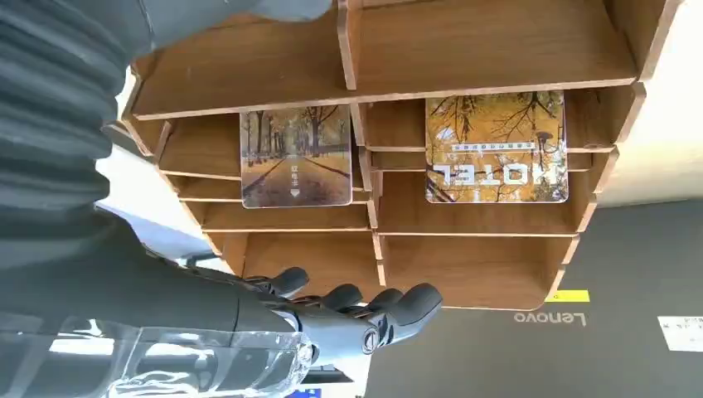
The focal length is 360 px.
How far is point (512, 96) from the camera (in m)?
0.149
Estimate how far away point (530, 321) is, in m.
0.357
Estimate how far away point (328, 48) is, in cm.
15.7
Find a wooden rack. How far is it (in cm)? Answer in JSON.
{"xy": [389, 53], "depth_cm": 14.8}
